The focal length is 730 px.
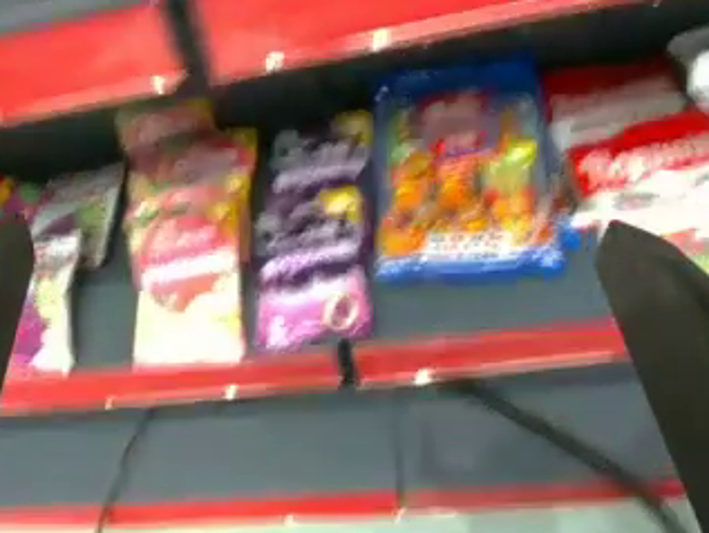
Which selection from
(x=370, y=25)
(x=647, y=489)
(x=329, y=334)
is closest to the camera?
(x=370, y=25)

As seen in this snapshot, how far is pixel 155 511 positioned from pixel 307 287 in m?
0.54

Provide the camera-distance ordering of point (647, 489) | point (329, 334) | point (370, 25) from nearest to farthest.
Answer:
point (370, 25)
point (329, 334)
point (647, 489)

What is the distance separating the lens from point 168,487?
3.397 ft

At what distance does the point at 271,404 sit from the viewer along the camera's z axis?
1064 millimetres

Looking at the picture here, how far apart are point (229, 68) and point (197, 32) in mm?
22

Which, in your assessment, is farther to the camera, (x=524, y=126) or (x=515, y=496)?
(x=515, y=496)

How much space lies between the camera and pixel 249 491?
1017 mm

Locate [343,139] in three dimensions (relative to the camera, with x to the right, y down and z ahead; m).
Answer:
(-0.013, -0.130, 0.764)

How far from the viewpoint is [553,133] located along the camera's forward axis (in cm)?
72.0

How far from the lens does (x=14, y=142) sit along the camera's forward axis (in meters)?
0.83

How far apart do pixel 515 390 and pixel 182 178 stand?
0.54m

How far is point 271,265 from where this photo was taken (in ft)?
2.32

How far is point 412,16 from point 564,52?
487 mm

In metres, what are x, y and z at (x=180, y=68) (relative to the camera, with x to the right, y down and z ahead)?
(-0.084, -0.095, 0.347)

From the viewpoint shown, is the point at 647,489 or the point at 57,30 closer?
the point at 57,30

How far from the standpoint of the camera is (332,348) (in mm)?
667

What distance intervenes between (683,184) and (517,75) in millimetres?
190

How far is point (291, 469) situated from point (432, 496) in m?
0.20

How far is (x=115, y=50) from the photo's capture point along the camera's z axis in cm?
34.3

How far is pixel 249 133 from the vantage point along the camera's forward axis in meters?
0.80

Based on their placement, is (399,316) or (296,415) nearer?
(399,316)

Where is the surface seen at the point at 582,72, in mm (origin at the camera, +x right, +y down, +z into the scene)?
(224, -192, 765)
